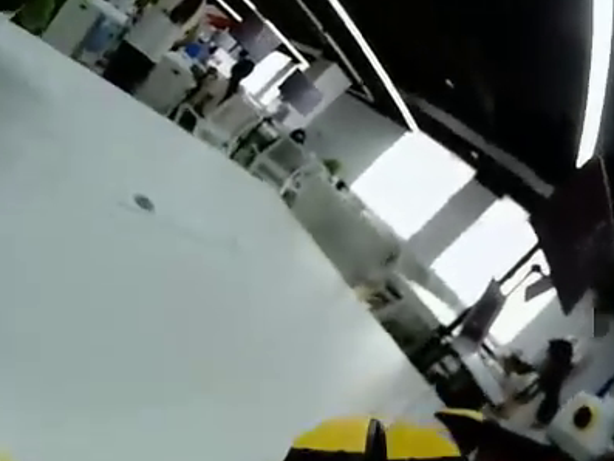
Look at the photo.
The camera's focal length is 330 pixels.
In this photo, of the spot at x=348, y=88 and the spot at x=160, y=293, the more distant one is the spot at x=348, y=88.
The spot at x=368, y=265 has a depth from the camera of 1.14 m.
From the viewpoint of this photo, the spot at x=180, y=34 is 2.07 m away.
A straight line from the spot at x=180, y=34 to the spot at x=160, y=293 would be 2.47 m long.
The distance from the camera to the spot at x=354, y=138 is 5.90 m.
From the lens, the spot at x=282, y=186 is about 3.32 m away.
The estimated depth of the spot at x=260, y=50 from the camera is 3.06 m.
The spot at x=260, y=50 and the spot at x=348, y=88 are 3.57 m apart.
